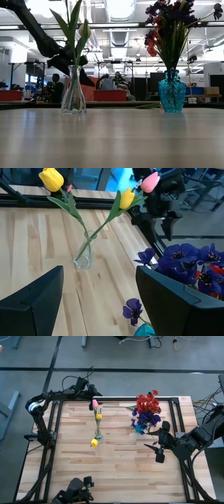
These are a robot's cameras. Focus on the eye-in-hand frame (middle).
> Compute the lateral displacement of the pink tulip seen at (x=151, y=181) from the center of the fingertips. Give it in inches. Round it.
Roughly 5 in to the right for the pink tulip seen at (x=151, y=181).
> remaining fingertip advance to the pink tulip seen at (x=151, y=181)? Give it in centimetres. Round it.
That'd be 31 cm.
